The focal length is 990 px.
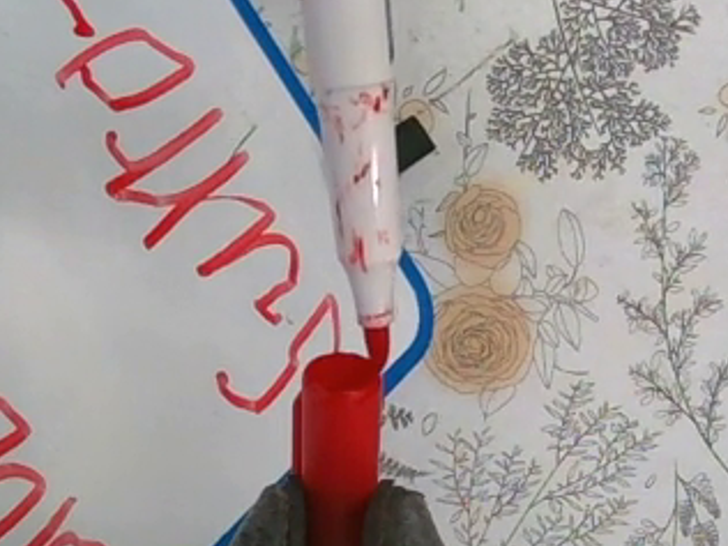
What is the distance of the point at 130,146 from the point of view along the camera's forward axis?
27.7 cm

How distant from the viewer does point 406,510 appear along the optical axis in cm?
12.1

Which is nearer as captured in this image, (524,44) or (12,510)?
(12,510)

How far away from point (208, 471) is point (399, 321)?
3.38 inches

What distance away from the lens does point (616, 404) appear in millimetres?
356

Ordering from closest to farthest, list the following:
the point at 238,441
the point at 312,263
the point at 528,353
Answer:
the point at 238,441 → the point at 312,263 → the point at 528,353

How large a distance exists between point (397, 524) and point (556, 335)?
246mm

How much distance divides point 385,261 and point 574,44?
0.23 m

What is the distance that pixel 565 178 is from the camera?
0.34 metres

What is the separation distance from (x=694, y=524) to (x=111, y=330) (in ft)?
0.76

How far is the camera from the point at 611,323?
0.35 m

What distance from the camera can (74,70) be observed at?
0.893ft

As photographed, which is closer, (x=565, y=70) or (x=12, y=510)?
(x=12, y=510)

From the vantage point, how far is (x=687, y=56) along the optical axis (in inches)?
12.94

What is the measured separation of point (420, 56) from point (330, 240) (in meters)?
0.07

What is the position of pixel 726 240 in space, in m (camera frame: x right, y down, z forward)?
(0.124, -0.010, 0.340)

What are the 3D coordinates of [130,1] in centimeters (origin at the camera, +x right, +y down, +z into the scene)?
(-6.5, -7.5, 28.7)

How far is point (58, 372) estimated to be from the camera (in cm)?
24.9

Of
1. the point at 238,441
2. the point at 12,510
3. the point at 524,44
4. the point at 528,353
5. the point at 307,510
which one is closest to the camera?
the point at 307,510

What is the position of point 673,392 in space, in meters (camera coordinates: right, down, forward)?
(0.111, 0.043, 0.353)

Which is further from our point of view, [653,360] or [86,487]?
[653,360]

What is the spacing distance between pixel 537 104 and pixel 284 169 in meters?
0.09

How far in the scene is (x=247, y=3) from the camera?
31.4cm
